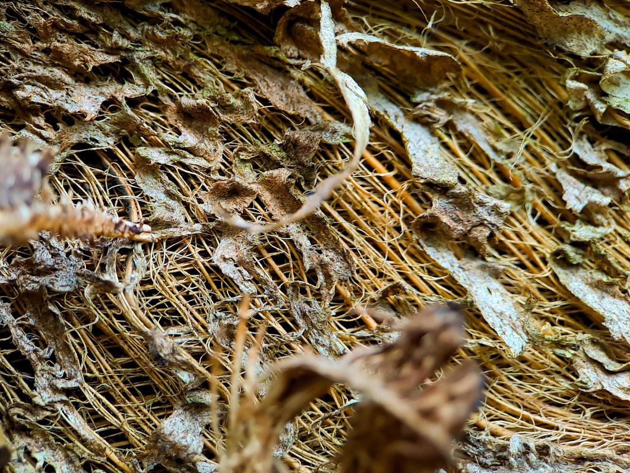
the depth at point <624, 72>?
Approx. 26.1 centimetres
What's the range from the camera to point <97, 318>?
Approx. 21.5 centimetres
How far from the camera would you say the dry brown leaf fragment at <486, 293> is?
Approx. 24.5 centimetres
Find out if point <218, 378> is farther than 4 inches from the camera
Yes
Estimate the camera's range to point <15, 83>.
Approx. 22.8 centimetres
